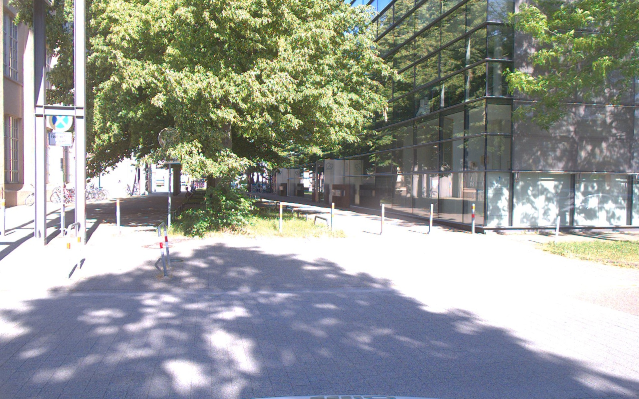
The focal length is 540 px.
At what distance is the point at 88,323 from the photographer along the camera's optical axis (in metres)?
6.27

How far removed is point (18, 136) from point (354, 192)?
19.8 meters

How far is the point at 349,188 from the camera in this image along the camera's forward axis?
95.8 ft

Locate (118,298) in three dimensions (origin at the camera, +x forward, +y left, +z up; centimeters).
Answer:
(775, 297, -141)

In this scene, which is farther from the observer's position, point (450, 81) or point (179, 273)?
point (450, 81)

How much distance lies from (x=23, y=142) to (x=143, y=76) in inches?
888

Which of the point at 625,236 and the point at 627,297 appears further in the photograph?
the point at 625,236

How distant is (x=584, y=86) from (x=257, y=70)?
334 inches

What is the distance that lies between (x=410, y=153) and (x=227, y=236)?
1252cm

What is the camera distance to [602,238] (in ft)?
48.8

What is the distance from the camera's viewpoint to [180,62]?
1183 cm

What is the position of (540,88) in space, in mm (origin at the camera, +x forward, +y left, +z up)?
(13580, -5464, 2607)

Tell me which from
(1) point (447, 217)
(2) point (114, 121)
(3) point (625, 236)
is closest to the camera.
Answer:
(2) point (114, 121)

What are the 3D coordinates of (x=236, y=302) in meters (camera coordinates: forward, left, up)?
(7.61, 1.25, -1.43)

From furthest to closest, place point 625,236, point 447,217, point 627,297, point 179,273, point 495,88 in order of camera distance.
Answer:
point 447,217
point 495,88
point 625,236
point 179,273
point 627,297

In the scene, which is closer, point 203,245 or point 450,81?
point 203,245

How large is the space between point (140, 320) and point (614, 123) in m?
16.3

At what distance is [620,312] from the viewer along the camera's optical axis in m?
7.45

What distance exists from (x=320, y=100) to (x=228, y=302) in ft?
27.5

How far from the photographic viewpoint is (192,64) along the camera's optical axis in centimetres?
1186

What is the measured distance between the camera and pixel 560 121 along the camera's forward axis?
16897mm

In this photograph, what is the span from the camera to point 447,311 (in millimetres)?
7221

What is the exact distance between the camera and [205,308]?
7.12 meters
